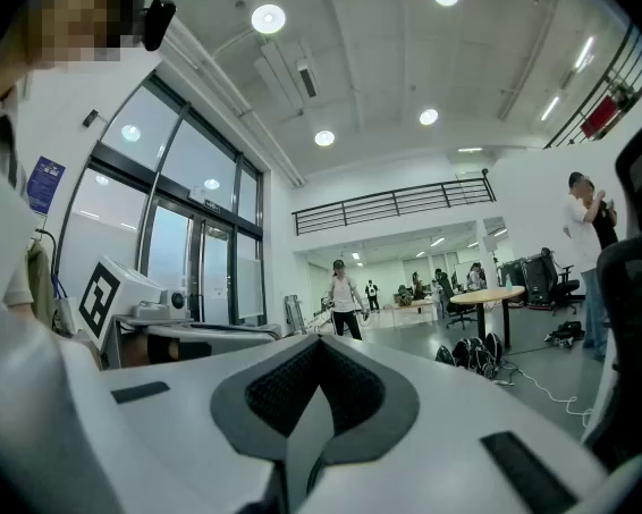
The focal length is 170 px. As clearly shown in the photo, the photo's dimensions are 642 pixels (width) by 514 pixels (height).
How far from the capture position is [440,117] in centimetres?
347.1

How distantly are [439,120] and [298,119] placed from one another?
403.6cm

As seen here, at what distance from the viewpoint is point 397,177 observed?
4.618 meters

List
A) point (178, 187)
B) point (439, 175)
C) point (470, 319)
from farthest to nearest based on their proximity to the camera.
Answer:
point (439, 175) → point (470, 319) → point (178, 187)

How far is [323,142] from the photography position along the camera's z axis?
13.390ft

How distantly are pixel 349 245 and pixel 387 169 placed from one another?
8.682 feet

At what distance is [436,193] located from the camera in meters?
4.219

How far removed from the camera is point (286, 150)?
4595mm

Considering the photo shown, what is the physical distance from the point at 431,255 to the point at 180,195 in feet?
25.988

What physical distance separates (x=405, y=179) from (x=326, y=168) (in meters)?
2.527

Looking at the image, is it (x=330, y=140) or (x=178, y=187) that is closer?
(x=178, y=187)

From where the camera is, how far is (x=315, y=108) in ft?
11.843

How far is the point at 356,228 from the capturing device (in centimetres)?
461.8

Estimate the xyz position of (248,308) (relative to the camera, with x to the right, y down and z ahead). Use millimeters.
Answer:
(-1503, 1071, 3369)

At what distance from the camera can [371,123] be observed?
4.176m

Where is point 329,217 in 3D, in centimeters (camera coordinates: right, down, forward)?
(25.0, -117.3, 498.4)

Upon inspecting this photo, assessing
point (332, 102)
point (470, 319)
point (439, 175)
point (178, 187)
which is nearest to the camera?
point (178, 187)

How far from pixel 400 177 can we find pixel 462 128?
2.646 m

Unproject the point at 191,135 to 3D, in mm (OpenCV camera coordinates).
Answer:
(-2275, -2119, 2188)

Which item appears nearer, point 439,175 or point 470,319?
point 470,319

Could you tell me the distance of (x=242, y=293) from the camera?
10.605ft

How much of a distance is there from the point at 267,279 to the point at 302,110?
4312mm

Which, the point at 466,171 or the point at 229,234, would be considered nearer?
the point at 229,234
